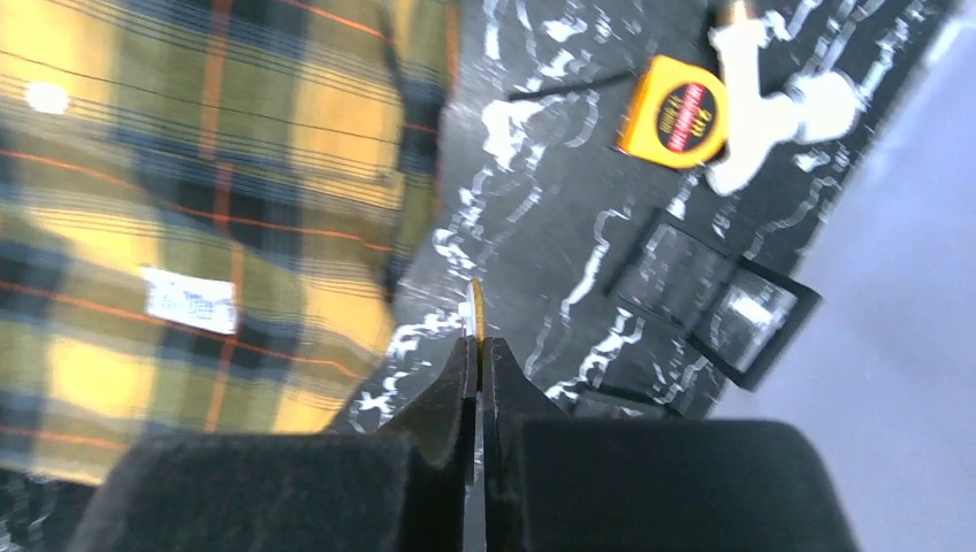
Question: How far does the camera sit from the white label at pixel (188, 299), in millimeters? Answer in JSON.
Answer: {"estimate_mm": 289}

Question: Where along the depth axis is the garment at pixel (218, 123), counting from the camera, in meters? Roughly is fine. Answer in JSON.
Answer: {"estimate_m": 0.24}

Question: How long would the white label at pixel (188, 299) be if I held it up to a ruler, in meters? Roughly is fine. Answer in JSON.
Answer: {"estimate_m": 0.05}

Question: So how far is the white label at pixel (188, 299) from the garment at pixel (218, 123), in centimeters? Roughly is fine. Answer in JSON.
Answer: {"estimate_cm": 11}

